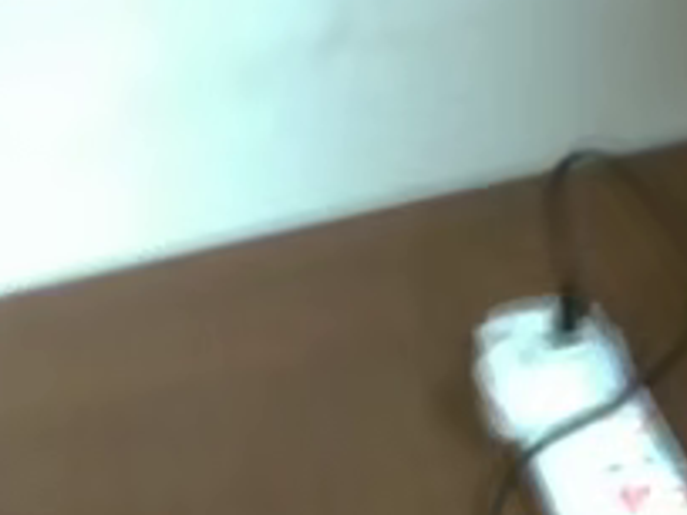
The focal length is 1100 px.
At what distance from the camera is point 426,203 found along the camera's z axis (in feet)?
2.690

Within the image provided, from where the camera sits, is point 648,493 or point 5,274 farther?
point 5,274

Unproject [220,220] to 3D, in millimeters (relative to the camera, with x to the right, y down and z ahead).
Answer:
(-93, -26, 813)

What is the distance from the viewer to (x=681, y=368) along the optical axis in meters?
0.634

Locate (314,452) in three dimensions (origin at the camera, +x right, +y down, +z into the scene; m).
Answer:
(-0.017, 0.112, 0.618)

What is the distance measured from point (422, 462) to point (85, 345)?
264mm

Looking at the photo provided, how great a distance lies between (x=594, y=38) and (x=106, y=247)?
378 millimetres

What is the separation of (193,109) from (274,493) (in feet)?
0.966

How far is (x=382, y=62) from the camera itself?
77.0 centimetres

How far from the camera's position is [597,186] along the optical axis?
807 millimetres

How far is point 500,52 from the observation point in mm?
784

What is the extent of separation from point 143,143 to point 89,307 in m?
0.123

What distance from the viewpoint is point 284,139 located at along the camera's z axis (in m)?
0.787

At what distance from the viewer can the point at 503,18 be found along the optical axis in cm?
77.1

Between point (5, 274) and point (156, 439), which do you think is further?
point (5, 274)

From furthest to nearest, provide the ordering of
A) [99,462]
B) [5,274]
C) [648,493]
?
[5,274]
[99,462]
[648,493]

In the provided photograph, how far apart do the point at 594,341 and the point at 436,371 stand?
11.7cm

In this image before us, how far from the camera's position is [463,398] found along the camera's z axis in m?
0.637

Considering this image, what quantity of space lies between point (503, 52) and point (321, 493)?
354 millimetres

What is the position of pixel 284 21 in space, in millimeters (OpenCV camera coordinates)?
(-41, -155, 743)

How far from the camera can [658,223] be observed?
0.756 meters

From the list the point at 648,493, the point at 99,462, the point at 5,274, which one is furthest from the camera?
the point at 5,274
